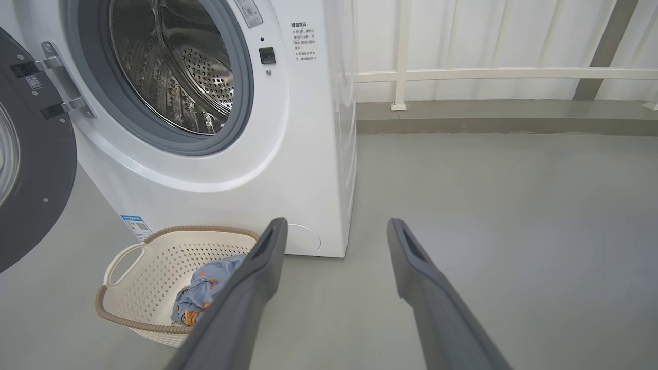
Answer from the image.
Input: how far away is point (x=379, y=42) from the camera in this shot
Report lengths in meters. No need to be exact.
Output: It's roughly 1.00 metres from the lens.
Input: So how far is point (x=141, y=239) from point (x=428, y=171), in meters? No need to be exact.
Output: Estimated: 0.88 metres.
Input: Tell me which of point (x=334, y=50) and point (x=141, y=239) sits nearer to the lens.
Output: The nearer one is point (x=334, y=50).
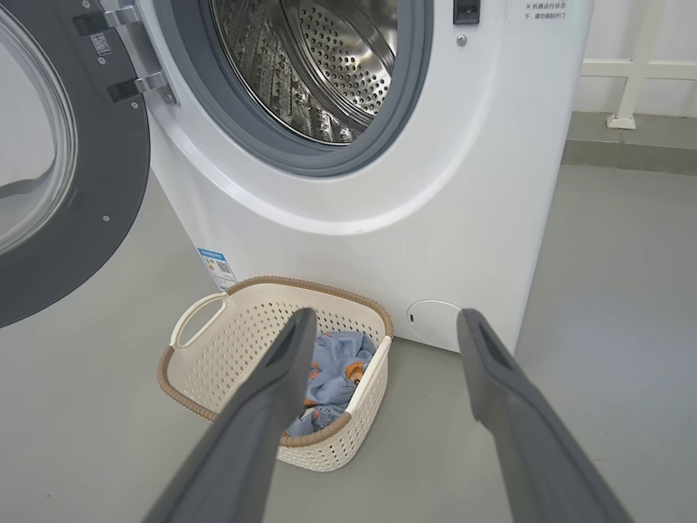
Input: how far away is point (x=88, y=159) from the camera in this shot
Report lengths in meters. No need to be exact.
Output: It's roughly 0.41 metres from the lens.
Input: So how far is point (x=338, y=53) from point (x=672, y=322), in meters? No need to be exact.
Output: Estimated: 0.69 metres.
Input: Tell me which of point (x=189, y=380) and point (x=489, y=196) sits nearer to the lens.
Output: The nearer one is point (x=489, y=196).
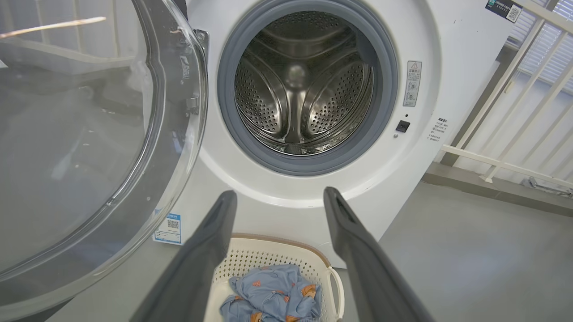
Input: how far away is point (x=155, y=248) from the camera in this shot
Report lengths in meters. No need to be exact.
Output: It's roughly 0.55 metres from the lens.
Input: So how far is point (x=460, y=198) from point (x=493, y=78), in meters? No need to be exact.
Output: Estimated: 0.68 metres.
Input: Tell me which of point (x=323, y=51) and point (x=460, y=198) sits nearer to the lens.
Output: The nearer one is point (x=323, y=51).
